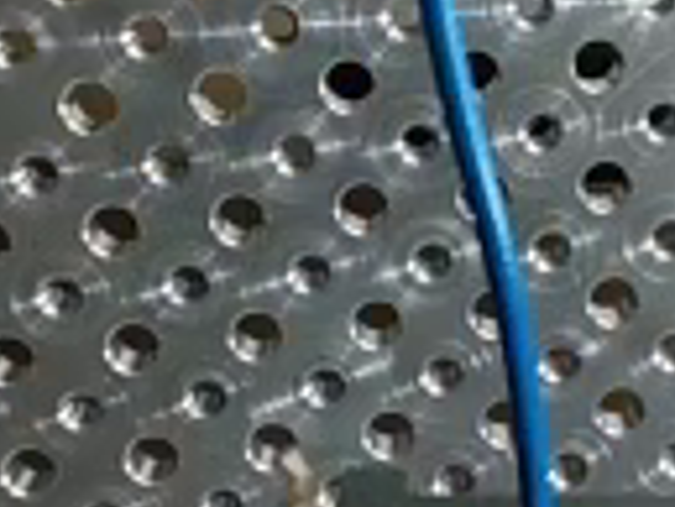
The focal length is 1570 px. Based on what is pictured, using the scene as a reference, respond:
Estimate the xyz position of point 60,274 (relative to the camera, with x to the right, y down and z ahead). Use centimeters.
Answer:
(-4.4, 0.4, 26.3)

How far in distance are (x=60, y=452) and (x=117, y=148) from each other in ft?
0.173

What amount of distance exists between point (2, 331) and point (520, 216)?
86mm

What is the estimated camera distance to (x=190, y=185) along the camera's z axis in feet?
0.849

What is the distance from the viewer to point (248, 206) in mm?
264

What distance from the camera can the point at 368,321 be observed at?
0.882ft

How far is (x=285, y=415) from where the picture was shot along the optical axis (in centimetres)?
26.9

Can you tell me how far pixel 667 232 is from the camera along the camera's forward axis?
263 millimetres

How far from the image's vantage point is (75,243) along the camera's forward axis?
26.1cm

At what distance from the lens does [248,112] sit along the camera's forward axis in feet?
0.837

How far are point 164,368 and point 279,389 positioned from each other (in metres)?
0.019

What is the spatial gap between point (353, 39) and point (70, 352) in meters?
0.069

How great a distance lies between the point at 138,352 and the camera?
0.271 m

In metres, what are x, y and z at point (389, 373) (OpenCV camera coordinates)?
(0.009, 0.020, 0.266)

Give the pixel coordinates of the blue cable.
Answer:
[452,70]
